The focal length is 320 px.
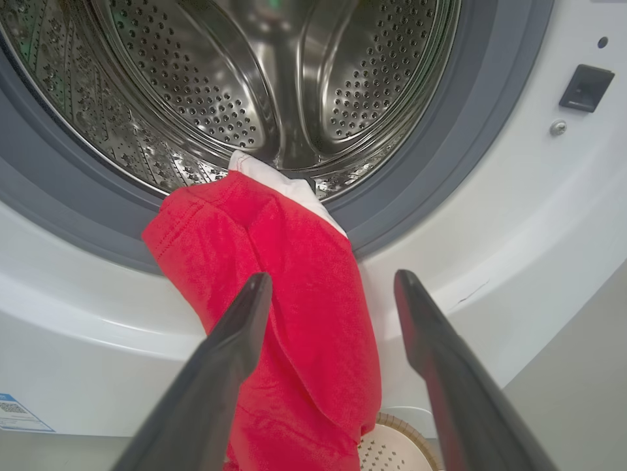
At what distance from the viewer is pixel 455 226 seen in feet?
0.711

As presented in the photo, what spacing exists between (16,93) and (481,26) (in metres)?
0.300

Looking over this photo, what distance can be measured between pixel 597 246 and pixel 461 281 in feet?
0.303

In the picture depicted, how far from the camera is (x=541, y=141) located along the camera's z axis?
0.581 ft

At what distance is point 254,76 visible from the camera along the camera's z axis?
1.624 feet

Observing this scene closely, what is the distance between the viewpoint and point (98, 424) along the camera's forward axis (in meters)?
0.348

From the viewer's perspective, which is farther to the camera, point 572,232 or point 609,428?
point 609,428

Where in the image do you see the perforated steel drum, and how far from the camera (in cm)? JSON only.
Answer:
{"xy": [240, 85], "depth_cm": 50.8}

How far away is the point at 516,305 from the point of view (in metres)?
0.234

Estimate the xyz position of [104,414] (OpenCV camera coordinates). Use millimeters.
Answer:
(-223, 191, 332)

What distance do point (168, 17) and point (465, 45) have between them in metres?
0.437

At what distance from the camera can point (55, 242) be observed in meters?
0.230

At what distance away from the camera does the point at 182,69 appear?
1.622 ft

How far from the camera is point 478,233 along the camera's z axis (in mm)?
217

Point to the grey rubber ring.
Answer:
(468, 131)

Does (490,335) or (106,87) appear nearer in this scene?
(490,335)

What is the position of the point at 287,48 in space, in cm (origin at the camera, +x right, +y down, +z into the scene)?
(-3.8, -26.9, 46.5)

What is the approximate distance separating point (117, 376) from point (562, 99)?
394 millimetres

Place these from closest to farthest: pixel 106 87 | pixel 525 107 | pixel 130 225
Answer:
pixel 525 107, pixel 130 225, pixel 106 87
